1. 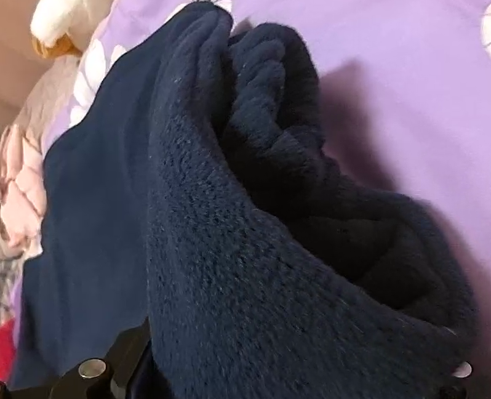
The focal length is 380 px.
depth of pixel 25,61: 1.314 m
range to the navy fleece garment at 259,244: 0.080 m
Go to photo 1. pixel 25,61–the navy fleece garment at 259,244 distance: 1.646 m
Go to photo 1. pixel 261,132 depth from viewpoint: 0.106 m
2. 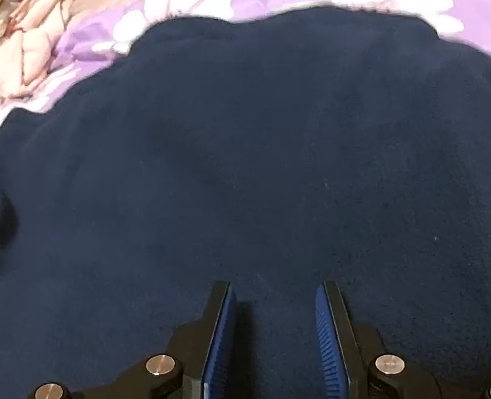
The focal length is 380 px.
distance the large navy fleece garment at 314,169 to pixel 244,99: 0.053 m
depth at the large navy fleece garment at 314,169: 0.140 m
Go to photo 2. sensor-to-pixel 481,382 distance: 0.076 m
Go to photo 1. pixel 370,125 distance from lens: 0.139 m
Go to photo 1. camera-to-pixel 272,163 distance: 0.105 m
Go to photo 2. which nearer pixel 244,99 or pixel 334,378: pixel 334,378
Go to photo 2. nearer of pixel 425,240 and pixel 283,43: pixel 425,240
